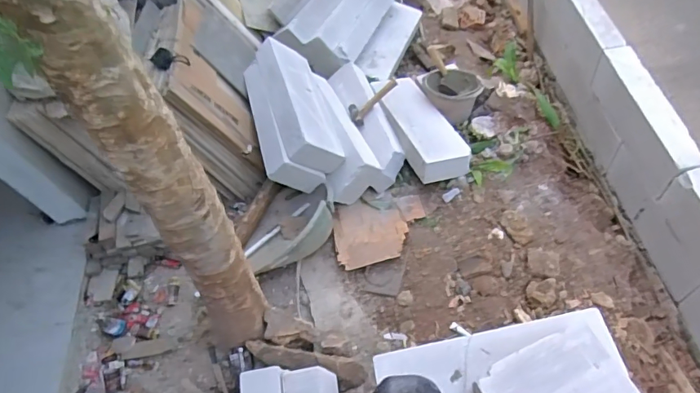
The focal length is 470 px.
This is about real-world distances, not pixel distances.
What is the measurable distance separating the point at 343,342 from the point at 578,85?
139.2cm

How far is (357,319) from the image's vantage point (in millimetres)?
1501

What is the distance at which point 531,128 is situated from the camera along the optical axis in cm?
172.8

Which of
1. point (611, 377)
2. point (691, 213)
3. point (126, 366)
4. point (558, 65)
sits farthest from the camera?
point (558, 65)

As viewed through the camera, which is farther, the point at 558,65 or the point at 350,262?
the point at 558,65

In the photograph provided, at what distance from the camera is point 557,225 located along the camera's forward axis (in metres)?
1.56

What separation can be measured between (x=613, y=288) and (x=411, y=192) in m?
0.74

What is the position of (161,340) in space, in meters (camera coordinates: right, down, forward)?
(-0.621, 0.476, 1.574)

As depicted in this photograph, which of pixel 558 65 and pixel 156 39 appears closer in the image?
pixel 156 39

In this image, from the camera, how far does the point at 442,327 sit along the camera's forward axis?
1435 millimetres

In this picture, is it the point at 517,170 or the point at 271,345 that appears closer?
the point at 271,345

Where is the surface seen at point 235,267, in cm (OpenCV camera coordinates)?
(-27.2, 16.8, 113.2)

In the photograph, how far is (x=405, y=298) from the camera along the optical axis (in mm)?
1500

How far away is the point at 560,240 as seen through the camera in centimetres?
153.4

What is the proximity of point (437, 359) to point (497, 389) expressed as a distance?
0.18 m

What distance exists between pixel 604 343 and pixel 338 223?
3.014 feet

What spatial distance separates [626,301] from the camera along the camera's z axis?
1397 mm

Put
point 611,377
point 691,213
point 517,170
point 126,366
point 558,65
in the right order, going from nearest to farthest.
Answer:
point 611,377
point 691,213
point 126,366
point 517,170
point 558,65

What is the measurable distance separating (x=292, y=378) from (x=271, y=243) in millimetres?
635

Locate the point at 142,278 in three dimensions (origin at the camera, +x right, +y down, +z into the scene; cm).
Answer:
(-73.6, 29.2, 170.2)

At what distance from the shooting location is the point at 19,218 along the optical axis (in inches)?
70.38

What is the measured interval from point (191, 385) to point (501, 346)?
92.3 centimetres

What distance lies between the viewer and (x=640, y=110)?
60.53 inches
